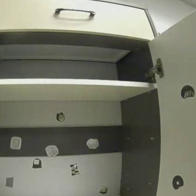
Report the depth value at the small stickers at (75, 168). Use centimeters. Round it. Estimated at 65 centimeters.
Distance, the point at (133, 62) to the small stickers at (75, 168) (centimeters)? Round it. About 46 centimeters apart.
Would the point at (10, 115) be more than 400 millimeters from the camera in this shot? yes
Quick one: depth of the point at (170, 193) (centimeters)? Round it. Somewhere near 41 centimeters.
